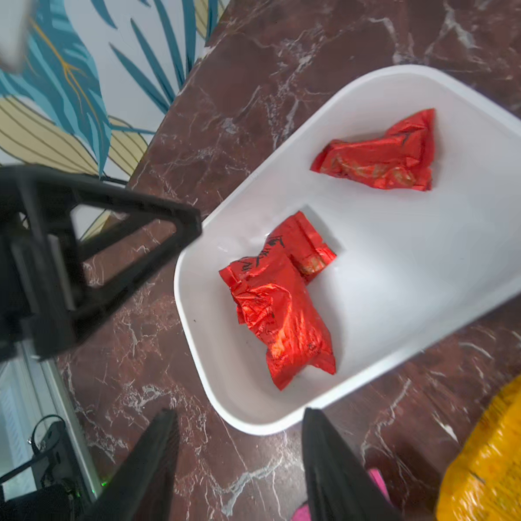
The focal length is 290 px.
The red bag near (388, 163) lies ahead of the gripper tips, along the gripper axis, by 16.9 cm.
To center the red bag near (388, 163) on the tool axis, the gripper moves 11.4 cm right and 4.7 cm up.
